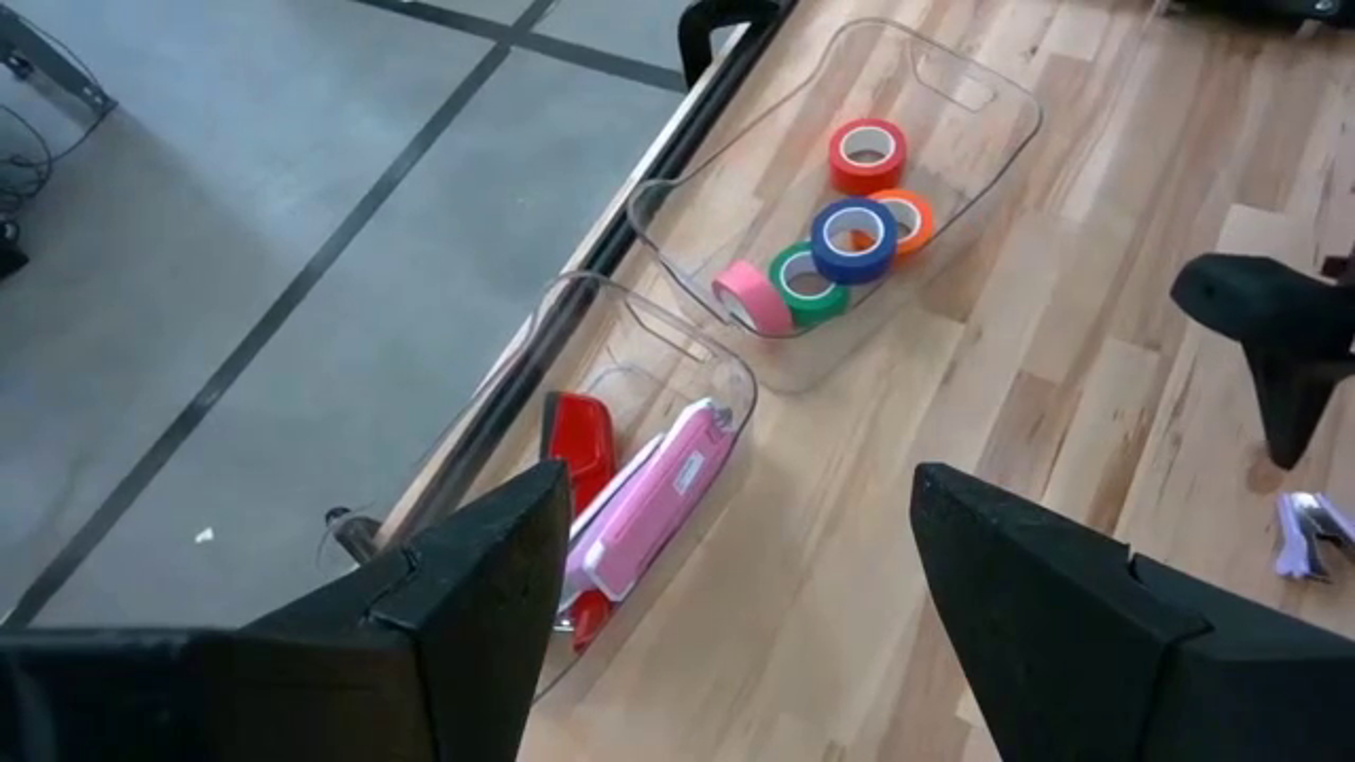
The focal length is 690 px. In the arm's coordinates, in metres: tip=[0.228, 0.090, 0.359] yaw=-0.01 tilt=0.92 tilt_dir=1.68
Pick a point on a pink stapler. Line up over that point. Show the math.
Pink stapler: pixel (659, 498)
Where the gripper would land: (791, 730)
Offset right in the image: about -0.064 m
Offset up in the image: about 0.113 m
Image right, in the arm's axes = (cos(yaw), sin(yaw)) = (cos(-0.01), sin(-0.01)) = (1.000, -0.010)
Image up, in the arm's axes = (-sin(yaw), cos(yaw)) = (0.010, 1.000)
Move = offset right * image right + offset up * image up = -0.064 * (1.000, -0.010) + 0.113 * (0.010, 1.000) = (-0.063, 0.114) m
Goal = tip + move = (0.228, 0.090) + (-0.063, 0.114) = (0.165, 0.204) m
Distance to move = sqrt((-0.063)^2 + 0.114^2) = 0.130 m
Already lined up (within 0.02 m)? 0.130 >= 0.02, so no
